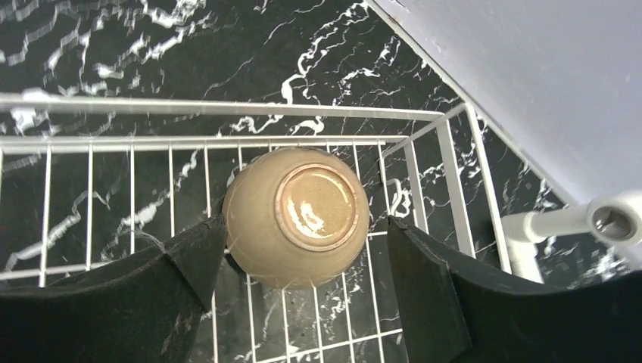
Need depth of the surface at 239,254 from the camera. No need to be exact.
roughly 22 cm
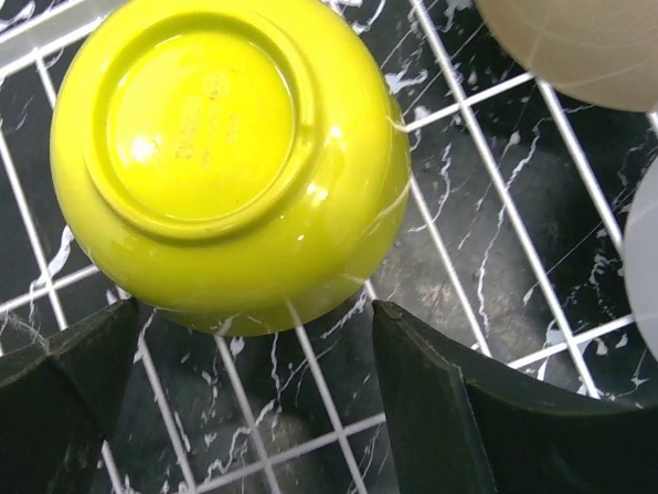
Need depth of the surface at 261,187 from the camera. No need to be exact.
roughly 11 cm
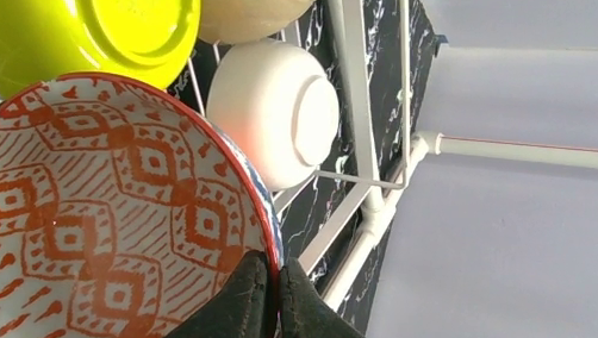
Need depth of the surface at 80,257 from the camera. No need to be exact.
roughly 18 cm
